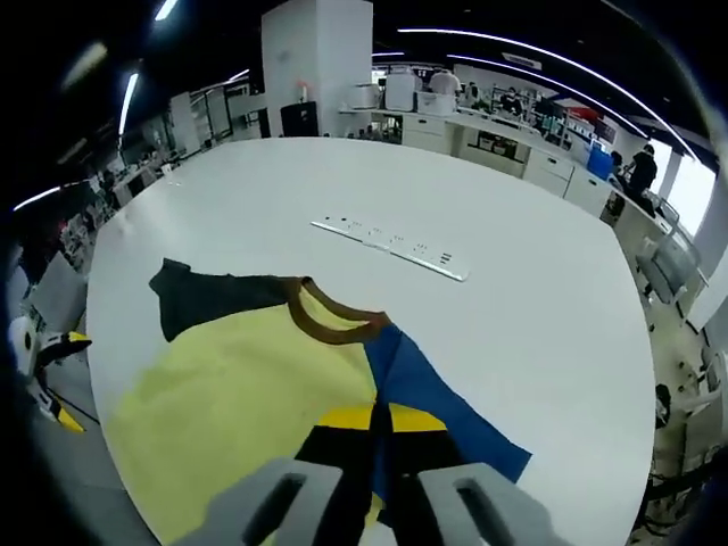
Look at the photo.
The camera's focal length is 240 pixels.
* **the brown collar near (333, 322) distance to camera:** 279 millimetres
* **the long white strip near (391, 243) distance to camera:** 385 millimetres
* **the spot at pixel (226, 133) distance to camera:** 3988 millimetres
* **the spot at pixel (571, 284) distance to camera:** 330 millimetres
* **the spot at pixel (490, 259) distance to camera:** 365 millimetres
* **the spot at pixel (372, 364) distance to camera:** 242 millimetres
